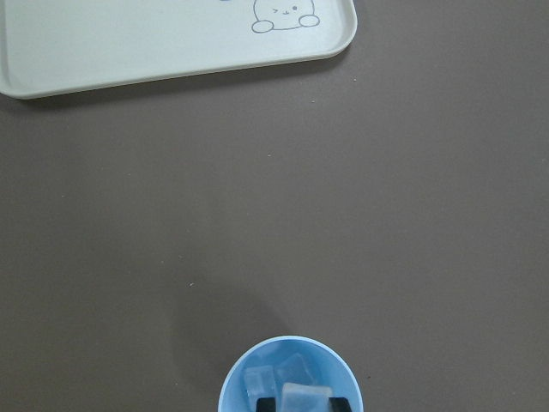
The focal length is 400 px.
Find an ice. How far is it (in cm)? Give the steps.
Location: (300, 398)
Edges: (282, 397), (330, 397)
Span in the image = 330 − 282 = 48 px
Physical span ≈ 2.5 cm
Distance = focal length × physical span ÷ span in the image = 400 × 2.5 ÷ 48 = 20.8 cm
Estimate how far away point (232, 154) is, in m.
0.319
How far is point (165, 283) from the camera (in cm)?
29.6
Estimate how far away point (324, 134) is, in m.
0.327
